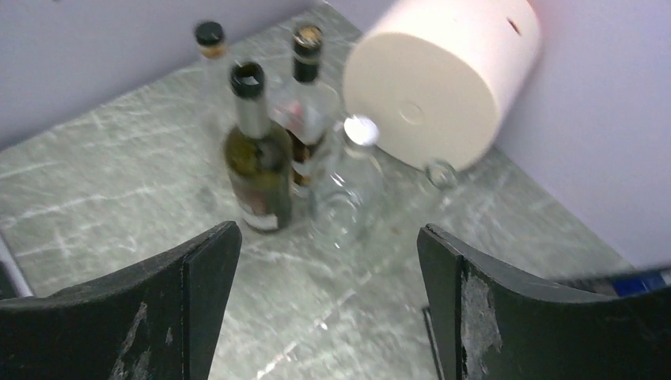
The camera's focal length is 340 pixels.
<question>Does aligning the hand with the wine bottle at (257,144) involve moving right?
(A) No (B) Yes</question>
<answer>A</answer>
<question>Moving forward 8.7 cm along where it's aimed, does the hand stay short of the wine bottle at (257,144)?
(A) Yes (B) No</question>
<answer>A</answer>
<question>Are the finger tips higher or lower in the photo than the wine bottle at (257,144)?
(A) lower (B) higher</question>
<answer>A</answer>
